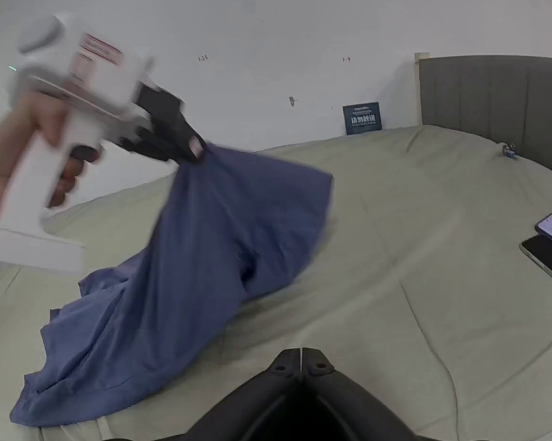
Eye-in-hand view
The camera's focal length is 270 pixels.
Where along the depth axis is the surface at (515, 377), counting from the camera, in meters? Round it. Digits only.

0.16

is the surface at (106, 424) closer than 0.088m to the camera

no

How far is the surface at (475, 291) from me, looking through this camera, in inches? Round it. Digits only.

10

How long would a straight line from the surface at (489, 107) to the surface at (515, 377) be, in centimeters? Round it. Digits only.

78

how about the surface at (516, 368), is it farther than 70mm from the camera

yes

